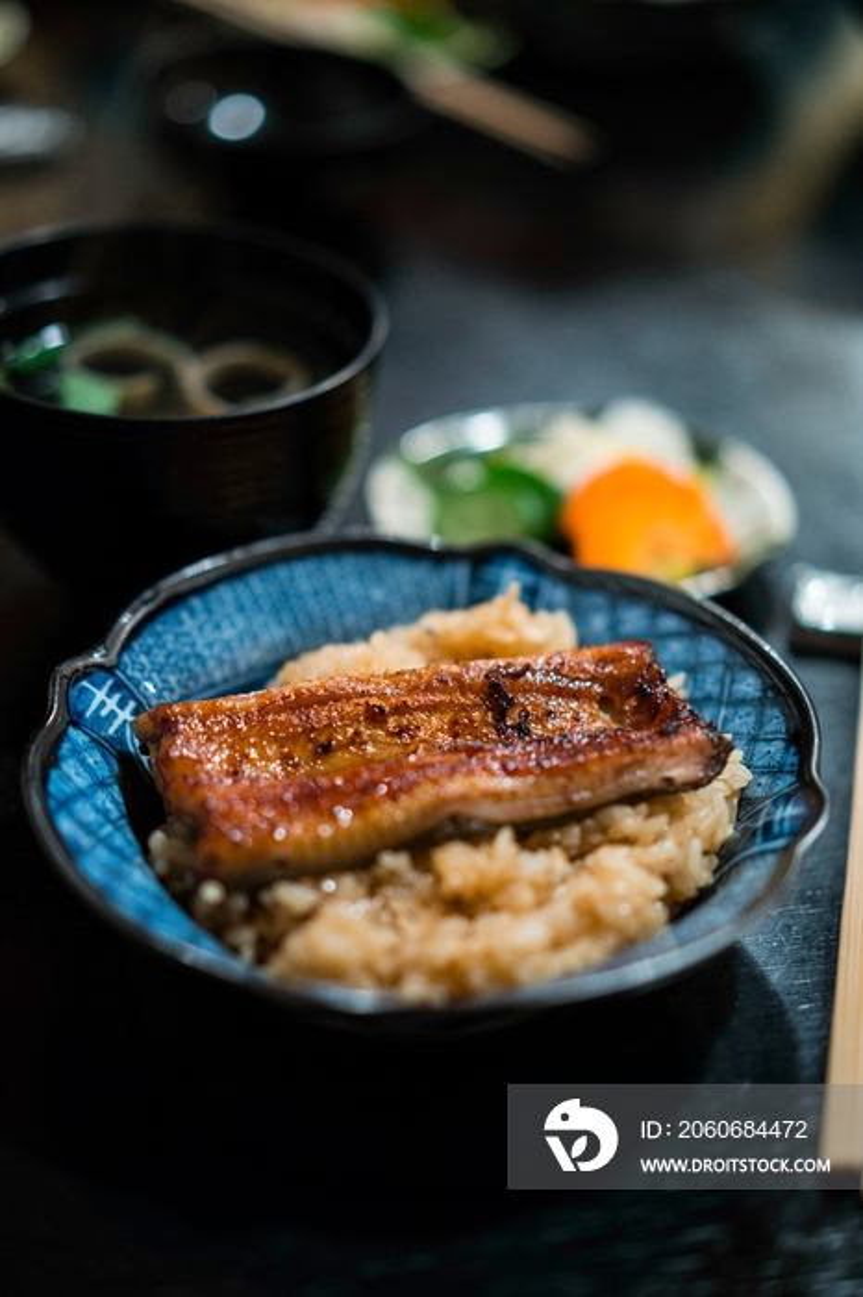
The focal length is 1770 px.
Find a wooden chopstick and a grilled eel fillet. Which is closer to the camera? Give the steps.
Wooden chopstick: pixel (504, 113), depth ≈ 68.1 cm
Grilled eel fillet: pixel (419, 758), depth ≈ 32.2 cm
Depths: 32.2 < 68.1
Answer: grilled eel fillet
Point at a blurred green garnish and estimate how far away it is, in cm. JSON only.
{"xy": [491, 501], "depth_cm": 46.3}
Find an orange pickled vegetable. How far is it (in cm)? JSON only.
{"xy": [645, 521], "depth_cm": 45.1}
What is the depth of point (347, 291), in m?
0.418
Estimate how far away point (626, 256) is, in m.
0.630
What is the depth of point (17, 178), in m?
0.626
